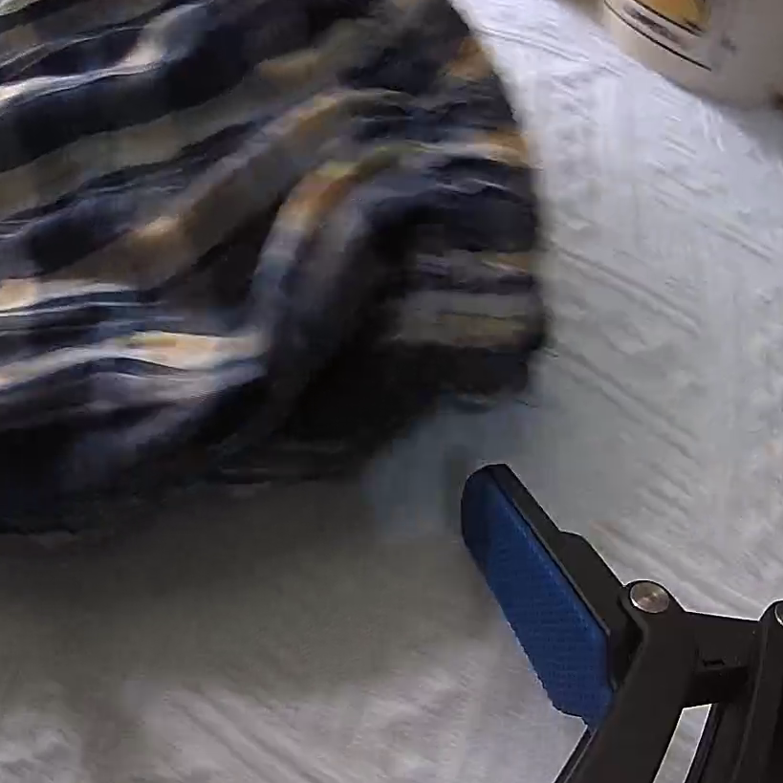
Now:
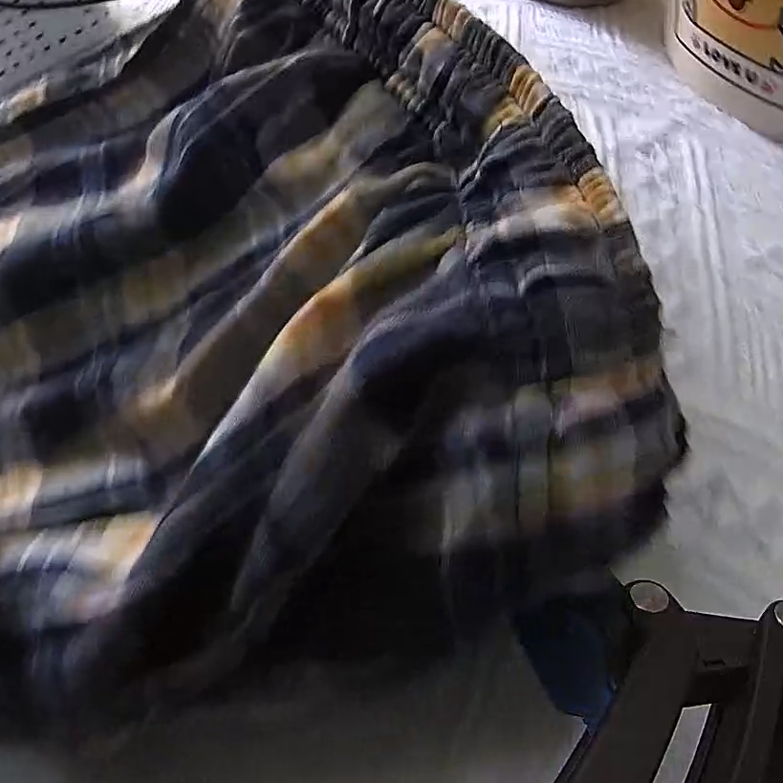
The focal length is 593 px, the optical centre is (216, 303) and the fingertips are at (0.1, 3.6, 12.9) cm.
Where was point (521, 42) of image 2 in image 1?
out of view
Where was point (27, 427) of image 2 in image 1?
[24, 253]
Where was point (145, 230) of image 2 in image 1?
[147, 97]
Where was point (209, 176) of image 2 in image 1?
[205, 64]
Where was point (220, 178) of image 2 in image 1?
[215, 66]
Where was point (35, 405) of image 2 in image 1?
[33, 235]
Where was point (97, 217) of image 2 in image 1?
[103, 83]
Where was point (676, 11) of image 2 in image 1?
out of view
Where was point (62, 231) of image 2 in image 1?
[70, 91]
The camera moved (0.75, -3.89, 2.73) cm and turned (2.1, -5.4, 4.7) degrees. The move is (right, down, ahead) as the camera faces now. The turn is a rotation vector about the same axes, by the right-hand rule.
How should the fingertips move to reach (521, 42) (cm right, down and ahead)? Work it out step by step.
Same point in image 1: out of view, so can't triangulate
Depth by eye: about 19.2 cm
Right of the camera: about 11.9 cm
Down from the camera: about -10.2 cm
Offset = (right, down, depth) - fingertips = (11.9, -10.2, 19.2) - (0.1, 3.6, 12.9) = (11.8, -13.8, 6.3) cm
Would closing now pinch that exact spot? no
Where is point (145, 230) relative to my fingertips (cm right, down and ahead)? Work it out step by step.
Same point in image 1: (147, 97)
Lens distortion: too large to triangulate
Depth by eye: about 15.3 cm
Right of the camera = (x - centre x) * depth / focal length = (145 - 216) * 15.3 / 593 = -1.8 cm
Down from the camera = (y - centre y) * depth / focal length = (230 - 303) * 15.3 / 593 = -1.9 cm
Offset = (right, down, depth) - fingertips = (-1.8, -1.9, 15.3) - (0.1, 3.6, 12.9) = (-1.9, -5.5, 2.4) cm
Would closing now pinch that exact spot? no
